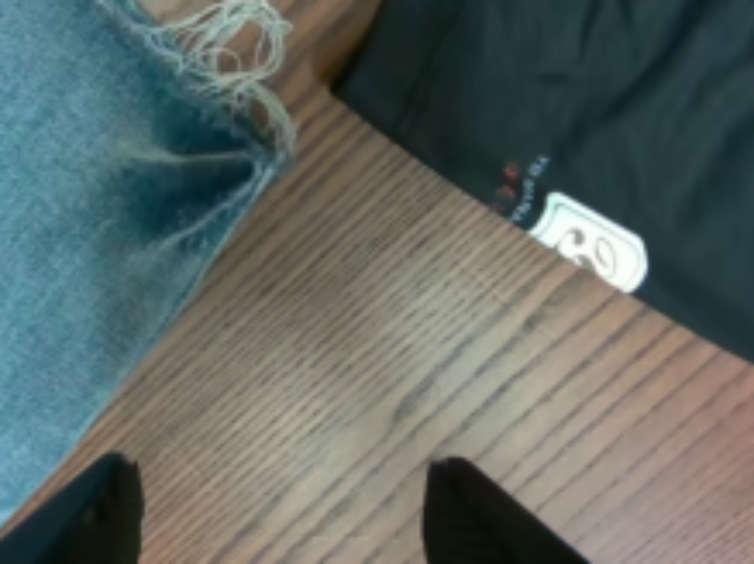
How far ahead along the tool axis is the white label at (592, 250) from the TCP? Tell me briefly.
9.1 cm forward.
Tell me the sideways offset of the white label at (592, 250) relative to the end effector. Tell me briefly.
Should be 8.3 cm right.
